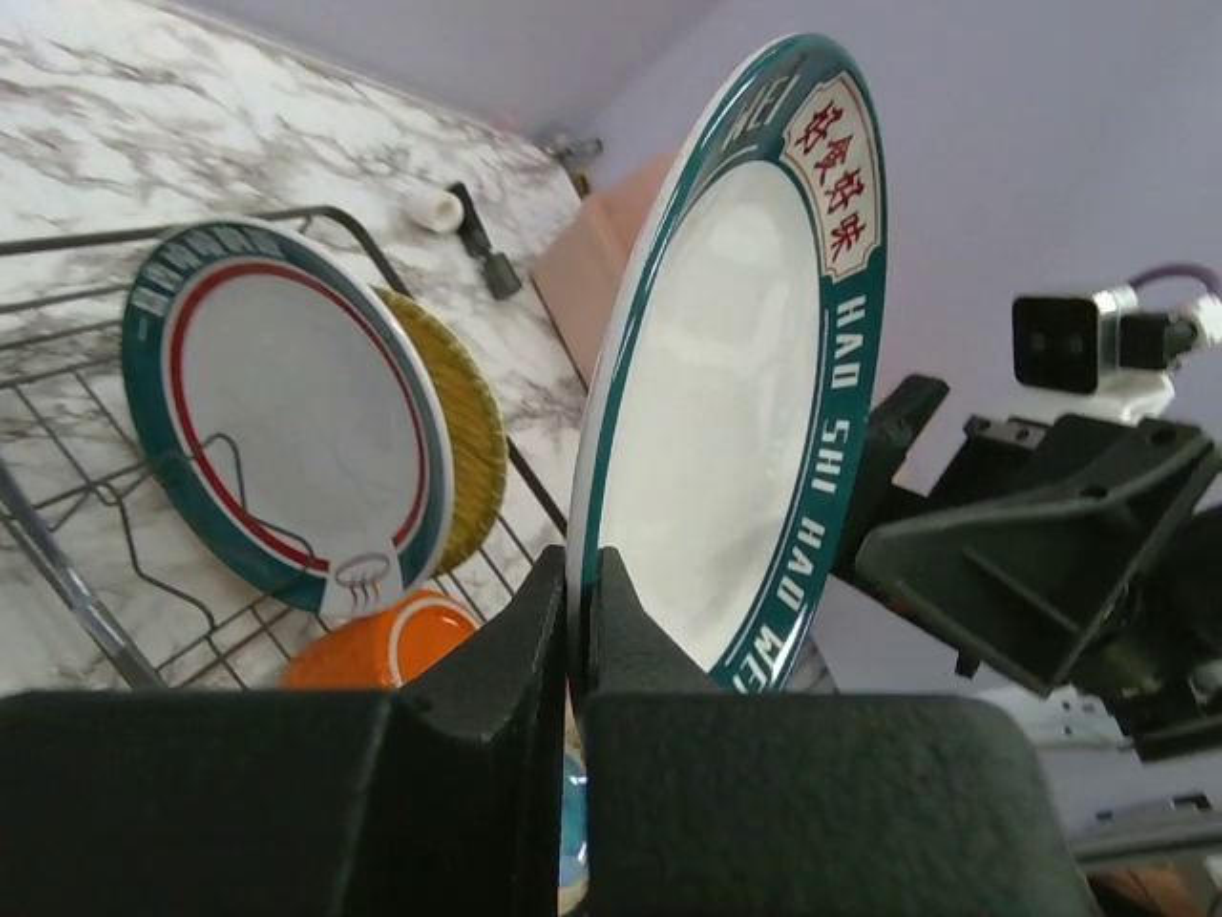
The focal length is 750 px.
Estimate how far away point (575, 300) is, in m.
0.791
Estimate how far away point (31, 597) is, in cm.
35.2
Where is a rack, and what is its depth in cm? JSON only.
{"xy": [163, 616], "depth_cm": 39.3}
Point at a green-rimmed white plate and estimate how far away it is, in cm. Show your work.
Pixel: (287, 411)
Edges: (189, 228), (387, 605)
Apparent span = √((387 − 189)² + (605 − 228)²) = 426 px
True span ≈ 19.2 cm
Distance from the camera = focal length × true span / apparent span = 750 × 19.2 / 426 = 33.8 cm
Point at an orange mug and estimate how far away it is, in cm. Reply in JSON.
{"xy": [379, 650], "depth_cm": 35.7}
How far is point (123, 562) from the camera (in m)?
0.389
